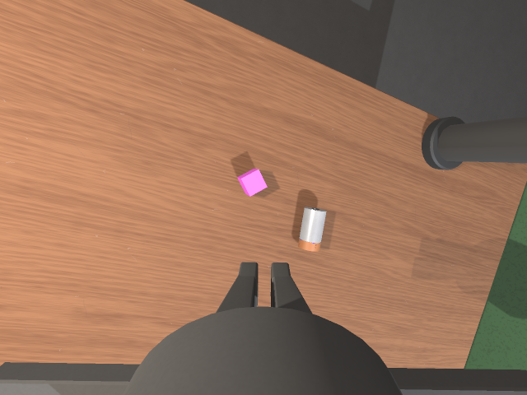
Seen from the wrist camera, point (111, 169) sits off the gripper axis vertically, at 25mm up.
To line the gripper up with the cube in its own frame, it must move 5mm up.
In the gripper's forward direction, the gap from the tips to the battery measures 258mm.
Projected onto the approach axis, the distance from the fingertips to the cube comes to 242mm.
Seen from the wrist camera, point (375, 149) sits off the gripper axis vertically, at 44mm up.
